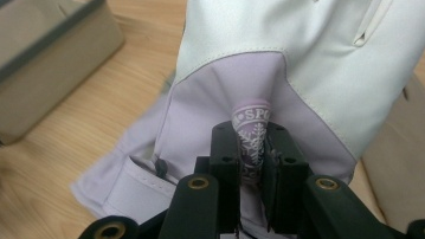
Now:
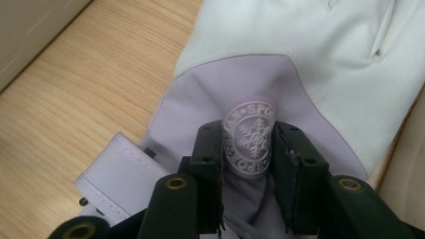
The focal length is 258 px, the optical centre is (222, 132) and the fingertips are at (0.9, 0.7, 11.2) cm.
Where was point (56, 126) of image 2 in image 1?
[70, 137]
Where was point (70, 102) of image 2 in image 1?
[79, 124]
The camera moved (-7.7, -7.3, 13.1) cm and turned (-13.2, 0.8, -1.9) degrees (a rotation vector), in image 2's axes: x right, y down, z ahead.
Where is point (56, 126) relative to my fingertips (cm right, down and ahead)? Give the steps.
Match in image 1: (70, 137)
Lens distortion: small
With the camera's turn undone = (70, 137) rotated by (13.2, -0.8, 1.9) degrees = (62, 71)
Parallax in y = 71 - 126 = -55 px
Pixels from centre = 71 - 132 = -61 px
Depth = (focal length × move down - pixels from centre × move ahead) / parallax = (258 × (-7.3) - (-61) × 13.1) / (-55) = (-1883.4 - (-799.1)) / (-55) = -1084.3 / (-55) = 19.7 cm
Right of the camera = (x - centre x) × depth / focal length = (56 - 222) × 19.7 / 258 = -12.7 cm
Down from the camera = (y - centre y) × depth / focal length = (126 - 132) × 19.7 / 258 = -0.5 cm
From the fingertips = (right, down, depth) - fingertips = (-12.7, -0.5, 19.7) - (0.9, 0.7, 11.2) = (-13.6, -1.2, 8.5) cm
Would closing now pinch that exact spot? no
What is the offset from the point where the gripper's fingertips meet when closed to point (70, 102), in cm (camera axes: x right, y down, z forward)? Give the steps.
Match in image 1: (79, 124)
Lens distortion: small
With the camera's turn undone = (79, 124) rotated by (13.2, -0.8, 1.9) degrees = (70, 58)
Parallax in y = 58 - 102 = -44 px
Pixels from centre = 58 - 132 = -74 px
Depth = (focal length × move down - pixels from centre × move ahead) / parallax = (258 × (-7.3) - (-74) × 13.1) / (-44) = (-1883.4 - (-969.4)) / (-44) = -914 / (-44) = 20.8 cm
Right of the camera = (x - centre x) × depth / focal length = (70 - 222) × 20.8 / 258 = -12.3 cm
Down from the camera = (y - centre y) × depth / focal length = (102 - 132) × 20.8 / 258 = -2.4 cm
From the fingertips = (right, down, depth) - fingertips = (-12.3, -2.4, 20.8) - (0.9, 0.7, 11.2) = (-13.2, -3.1, 9.6) cm
Would closing now pinch that exact spot? no
